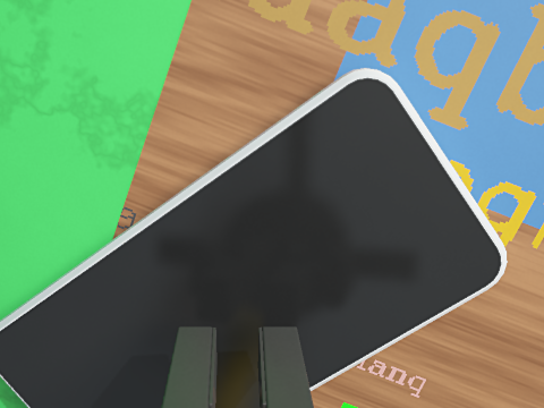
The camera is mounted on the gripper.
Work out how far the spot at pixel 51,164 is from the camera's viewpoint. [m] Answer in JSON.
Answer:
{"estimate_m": 0.164}
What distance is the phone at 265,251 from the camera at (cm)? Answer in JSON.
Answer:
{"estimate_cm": 15.9}
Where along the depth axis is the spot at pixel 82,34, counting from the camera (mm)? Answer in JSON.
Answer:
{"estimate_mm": 153}
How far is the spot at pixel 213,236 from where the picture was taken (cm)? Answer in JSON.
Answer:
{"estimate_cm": 15.9}
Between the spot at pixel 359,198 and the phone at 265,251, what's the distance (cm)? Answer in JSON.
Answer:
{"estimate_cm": 2.9}
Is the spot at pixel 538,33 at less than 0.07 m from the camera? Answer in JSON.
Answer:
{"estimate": false}
